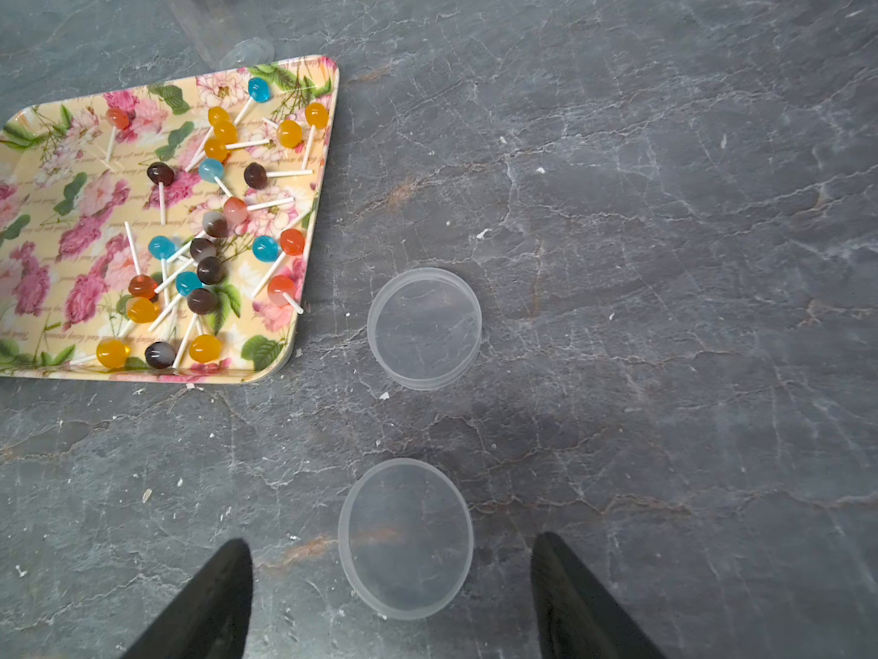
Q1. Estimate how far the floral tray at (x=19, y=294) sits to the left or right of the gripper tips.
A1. Should be 25.4 centimeters left.

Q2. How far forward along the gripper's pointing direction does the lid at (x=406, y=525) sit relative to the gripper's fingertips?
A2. Still 5.9 centimeters.

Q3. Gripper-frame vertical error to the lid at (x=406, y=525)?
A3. Go 5.5 centimeters down.

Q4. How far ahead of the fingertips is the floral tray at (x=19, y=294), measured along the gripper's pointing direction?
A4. 19.6 centimeters or so.

